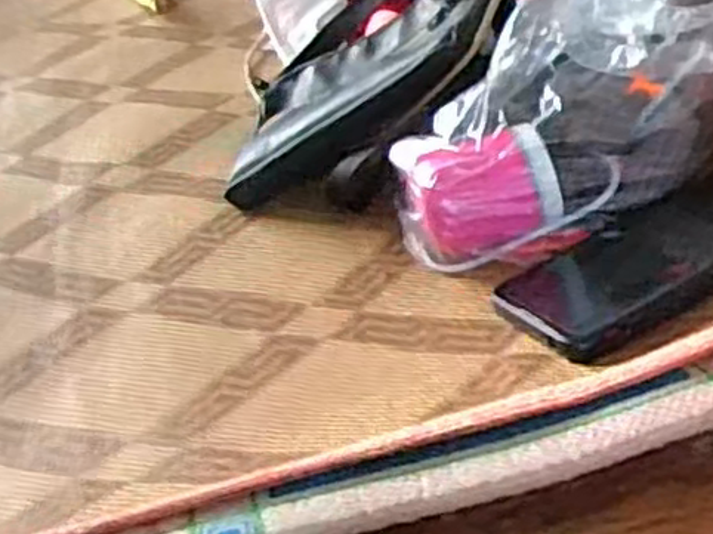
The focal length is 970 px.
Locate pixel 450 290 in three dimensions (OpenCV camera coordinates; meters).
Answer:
(0.050, 0.011, 0.518)

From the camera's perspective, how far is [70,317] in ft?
1.82

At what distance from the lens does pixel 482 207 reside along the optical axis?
50.3 centimetres

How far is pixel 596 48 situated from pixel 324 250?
0.20 meters

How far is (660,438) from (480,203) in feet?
0.53

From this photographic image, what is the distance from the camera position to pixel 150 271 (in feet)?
1.93

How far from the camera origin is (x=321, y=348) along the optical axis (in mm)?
493

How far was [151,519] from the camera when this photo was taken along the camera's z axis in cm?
38.1

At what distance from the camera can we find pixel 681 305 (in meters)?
0.45

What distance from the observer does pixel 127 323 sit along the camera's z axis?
0.54m

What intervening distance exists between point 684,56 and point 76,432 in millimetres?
359

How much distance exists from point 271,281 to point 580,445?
0.750ft

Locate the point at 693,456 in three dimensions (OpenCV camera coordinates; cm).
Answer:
(13.1, 7.3, 38.7)

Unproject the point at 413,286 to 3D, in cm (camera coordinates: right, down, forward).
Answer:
(3.1, 0.9, 52.9)

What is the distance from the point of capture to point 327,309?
524 mm

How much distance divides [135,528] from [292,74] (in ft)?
1.36

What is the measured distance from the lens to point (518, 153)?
0.50 meters
